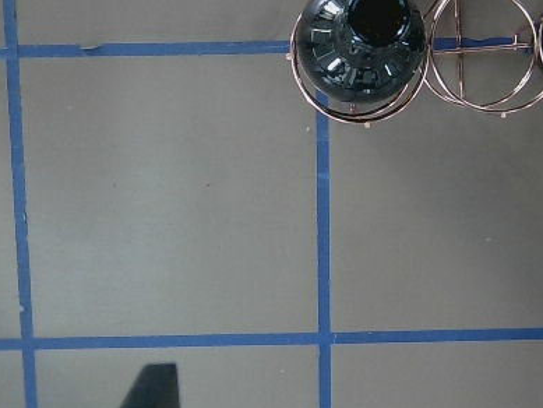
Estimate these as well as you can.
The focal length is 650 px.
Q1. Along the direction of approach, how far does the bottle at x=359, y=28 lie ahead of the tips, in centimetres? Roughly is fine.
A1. I'd say 11 centimetres.

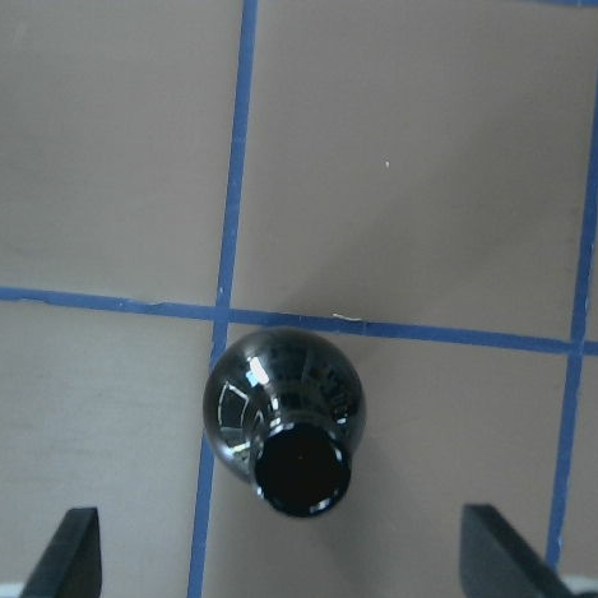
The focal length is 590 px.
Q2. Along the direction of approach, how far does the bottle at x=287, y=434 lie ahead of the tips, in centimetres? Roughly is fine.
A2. I'd say 9 centimetres.

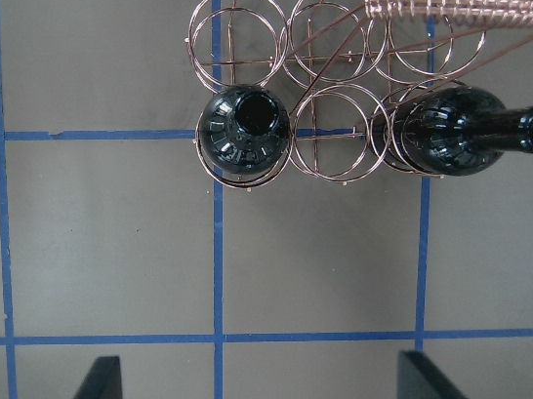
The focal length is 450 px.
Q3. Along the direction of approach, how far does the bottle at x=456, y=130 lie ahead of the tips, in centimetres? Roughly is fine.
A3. I'd say 19 centimetres.

